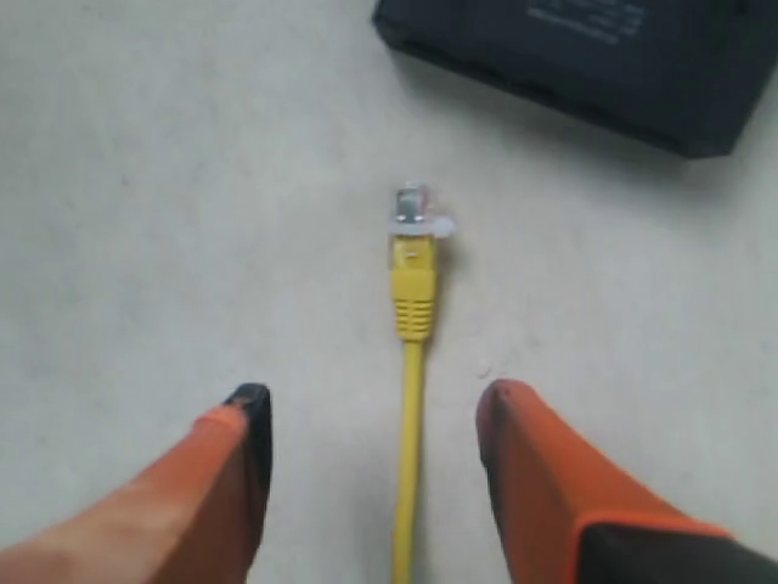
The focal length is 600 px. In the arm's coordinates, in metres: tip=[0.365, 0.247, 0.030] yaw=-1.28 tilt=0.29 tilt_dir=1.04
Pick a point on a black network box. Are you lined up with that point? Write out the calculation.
Black network box: at (671, 73)
Where the gripper would land: (413, 363)
Gap right in the picture ≈ 0.055 m
Gap up in the picture ≈ 0.072 m
Picture right, in the arm's axes = (cos(yaw), sin(yaw)) = (cos(-1.28), sin(-1.28)) = (0.287, -0.958)
Picture up, in the arm's axes = (-sin(yaw), cos(yaw)) = (0.958, 0.287)
Move = gap right · picture right + gap up · picture up = 0.055 · (0.287, -0.958) + 0.072 · (0.958, 0.287) = (0.085, -0.032) m
New position = tip + move = (0.365, 0.247) + (0.085, -0.032) = (0.450, 0.215) m
Length of the move = √(0.085² + (-0.032)²) = 0.091 m
Lined up (within 0.02 m)? 0.091 ≥ 0.02, so no
